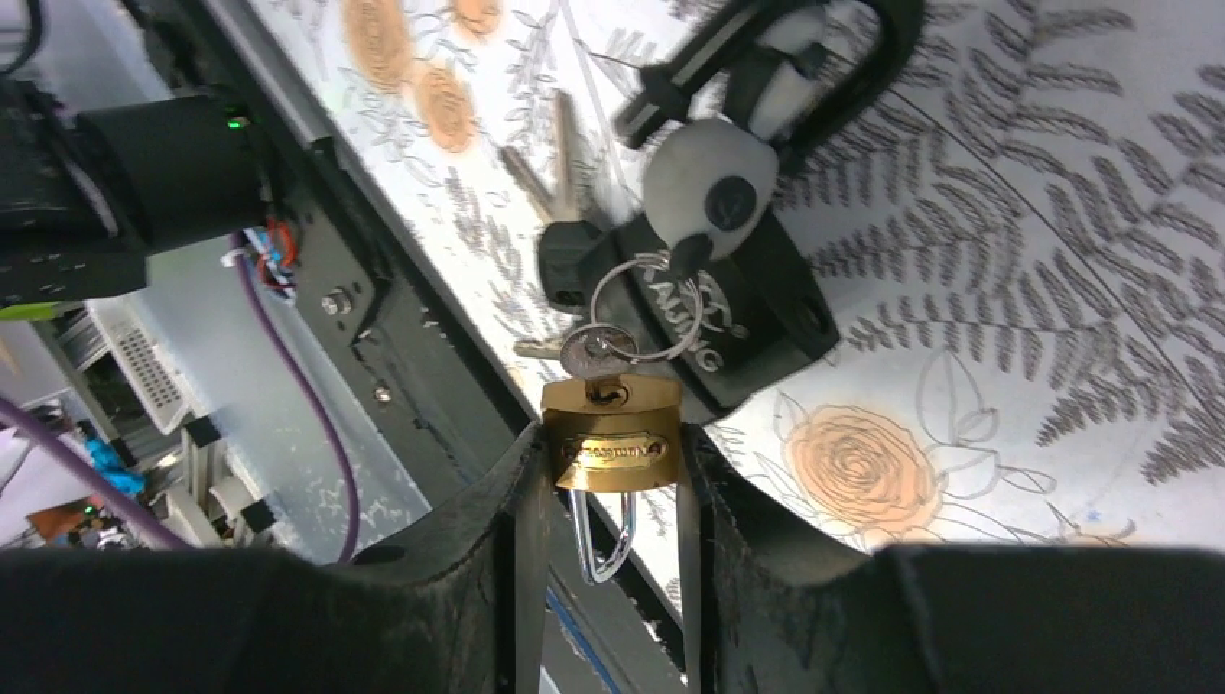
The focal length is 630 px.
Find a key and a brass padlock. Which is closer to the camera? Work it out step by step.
Key: at (568, 237), depth ~ 18.5 cm
Brass padlock: at (610, 415), depth ~ 12.9 cm
Compare the depths: 12.9 < 18.5
Closer: brass padlock
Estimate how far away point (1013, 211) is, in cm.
12.1
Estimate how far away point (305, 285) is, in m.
0.331
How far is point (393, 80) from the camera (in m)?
0.224
